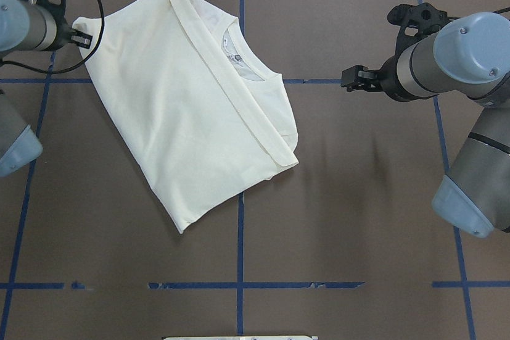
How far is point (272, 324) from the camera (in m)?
0.74
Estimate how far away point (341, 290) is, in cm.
75.8
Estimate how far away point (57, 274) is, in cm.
75.9
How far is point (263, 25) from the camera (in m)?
0.94
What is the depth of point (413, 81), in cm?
56.8
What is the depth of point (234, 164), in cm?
81.8
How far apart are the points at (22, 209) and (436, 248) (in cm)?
76.3
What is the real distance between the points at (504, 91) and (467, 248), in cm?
41.0
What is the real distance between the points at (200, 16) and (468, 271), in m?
0.73
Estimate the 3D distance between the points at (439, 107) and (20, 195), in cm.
84.2
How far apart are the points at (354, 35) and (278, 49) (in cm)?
16.9
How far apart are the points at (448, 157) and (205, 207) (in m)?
0.48
